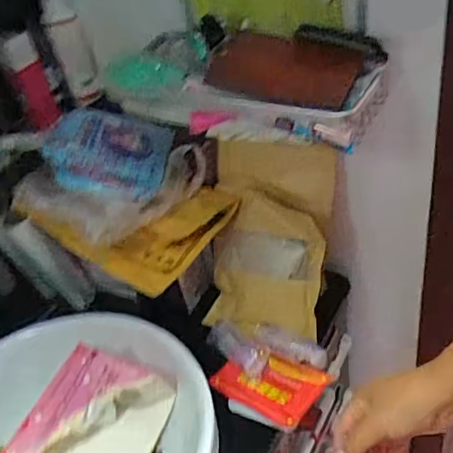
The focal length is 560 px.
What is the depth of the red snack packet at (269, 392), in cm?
75.4
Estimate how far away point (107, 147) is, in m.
0.76
